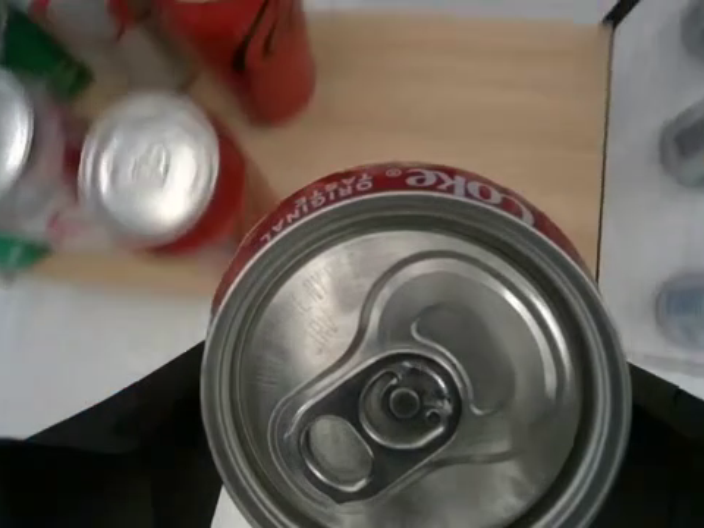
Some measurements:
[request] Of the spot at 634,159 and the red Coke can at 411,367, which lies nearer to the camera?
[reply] red Coke can at 411,367
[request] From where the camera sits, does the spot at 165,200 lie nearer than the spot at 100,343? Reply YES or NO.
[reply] YES.
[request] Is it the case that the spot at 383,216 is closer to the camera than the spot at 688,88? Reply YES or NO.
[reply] YES.
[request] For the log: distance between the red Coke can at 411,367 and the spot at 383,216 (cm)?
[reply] 2.3
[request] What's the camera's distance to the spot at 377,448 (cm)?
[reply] 7.2
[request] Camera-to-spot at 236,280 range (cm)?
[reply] 7.4
